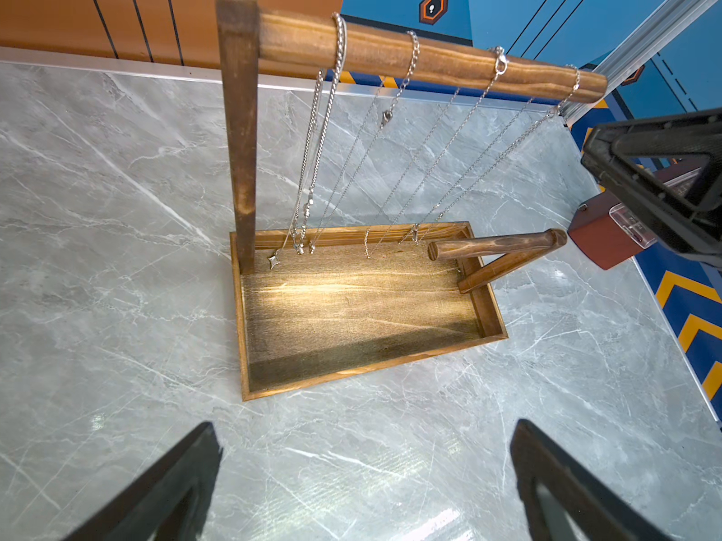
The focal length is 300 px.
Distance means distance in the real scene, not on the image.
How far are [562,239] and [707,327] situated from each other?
542 mm

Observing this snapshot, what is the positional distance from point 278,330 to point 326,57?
24.8 cm

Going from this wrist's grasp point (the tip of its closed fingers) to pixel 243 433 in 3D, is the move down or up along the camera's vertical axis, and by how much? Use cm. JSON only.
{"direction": "down", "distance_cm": 9.0}

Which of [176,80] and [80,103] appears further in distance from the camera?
[176,80]

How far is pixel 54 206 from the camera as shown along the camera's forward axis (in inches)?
11.52

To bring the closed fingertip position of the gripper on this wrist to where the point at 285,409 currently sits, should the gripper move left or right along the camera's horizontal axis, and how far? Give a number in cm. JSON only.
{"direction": "left", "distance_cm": 7.5}

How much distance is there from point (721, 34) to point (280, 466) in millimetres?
881

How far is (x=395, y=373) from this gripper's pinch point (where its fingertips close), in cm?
25.8

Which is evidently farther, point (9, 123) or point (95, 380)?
point (9, 123)

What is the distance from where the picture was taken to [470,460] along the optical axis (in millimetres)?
337

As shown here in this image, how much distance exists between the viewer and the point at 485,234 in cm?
46.1

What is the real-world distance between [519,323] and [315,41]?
416 mm

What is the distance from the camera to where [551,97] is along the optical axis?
0.596 feet

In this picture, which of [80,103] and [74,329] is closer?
[74,329]

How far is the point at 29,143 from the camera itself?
0.998 feet

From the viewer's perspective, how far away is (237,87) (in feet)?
0.426

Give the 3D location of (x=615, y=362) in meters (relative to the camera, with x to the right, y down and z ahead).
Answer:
(0.388, 0.131, 0.456)

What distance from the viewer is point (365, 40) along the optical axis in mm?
131

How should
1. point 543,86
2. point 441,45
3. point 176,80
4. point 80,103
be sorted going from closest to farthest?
1. point 441,45
2. point 543,86
3. point 80,103
4. point 176,80

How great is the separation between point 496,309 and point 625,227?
28.5cm

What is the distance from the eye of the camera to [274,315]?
0.321m

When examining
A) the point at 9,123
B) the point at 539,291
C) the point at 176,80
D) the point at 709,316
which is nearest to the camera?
the point at 9,123

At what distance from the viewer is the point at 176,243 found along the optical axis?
31.6 centimetres

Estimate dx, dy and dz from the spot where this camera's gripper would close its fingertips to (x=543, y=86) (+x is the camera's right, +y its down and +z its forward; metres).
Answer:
(0.105, -0.150, 0.077)

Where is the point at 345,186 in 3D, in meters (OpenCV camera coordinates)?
(-0.021, -0.106, 0.406)

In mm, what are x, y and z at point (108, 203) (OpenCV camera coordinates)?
(-253, -63, 309)

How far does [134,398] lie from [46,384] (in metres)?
0.063
